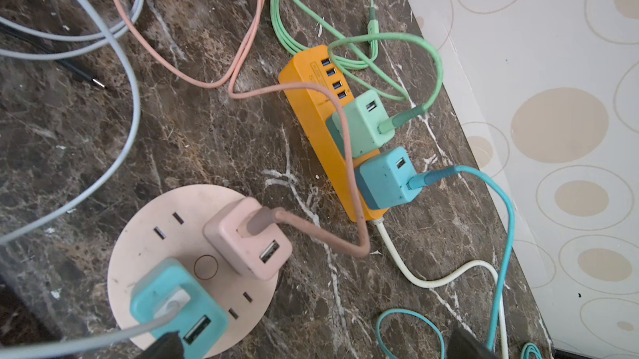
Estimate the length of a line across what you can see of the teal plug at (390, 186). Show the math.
Real span ≈ 4.2 cm
Opposite edges: (377, 155), (398, 205)
Span in the image = √((398 - 377)² + (205 - 155)²) = 54 px
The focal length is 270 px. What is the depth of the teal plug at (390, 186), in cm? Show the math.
Depth = focal length · real span / span in the image = 270 · 4.2 / 54 = 21.0 cm
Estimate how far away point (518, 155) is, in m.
0.43
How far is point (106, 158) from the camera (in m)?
0.17
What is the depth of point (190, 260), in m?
0.17
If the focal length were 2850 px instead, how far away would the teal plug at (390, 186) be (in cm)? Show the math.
Depth = focal length · real span / span in the image = 2850 · 4.2 / 54 = 221.7 cm
